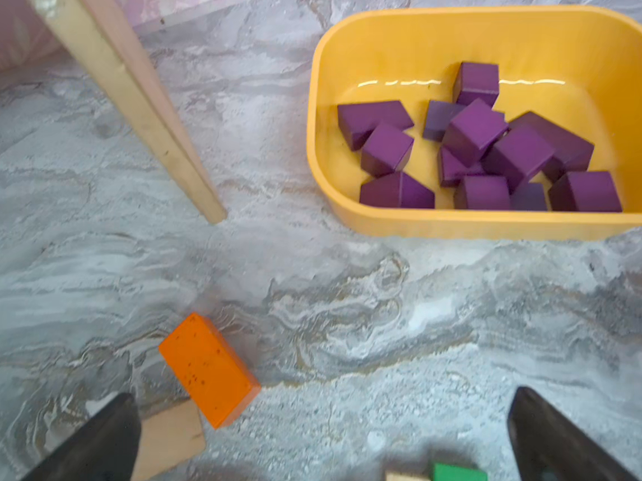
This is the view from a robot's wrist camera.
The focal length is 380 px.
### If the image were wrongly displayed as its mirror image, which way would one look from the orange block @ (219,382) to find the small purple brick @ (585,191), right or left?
left

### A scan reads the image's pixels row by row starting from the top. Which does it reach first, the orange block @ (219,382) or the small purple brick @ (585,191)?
the small purple brick

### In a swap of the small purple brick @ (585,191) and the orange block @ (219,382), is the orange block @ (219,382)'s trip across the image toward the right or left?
right

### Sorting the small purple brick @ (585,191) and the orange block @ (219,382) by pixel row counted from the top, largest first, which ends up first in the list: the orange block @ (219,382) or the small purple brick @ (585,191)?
the orange block

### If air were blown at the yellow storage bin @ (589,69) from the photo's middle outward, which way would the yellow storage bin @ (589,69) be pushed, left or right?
right

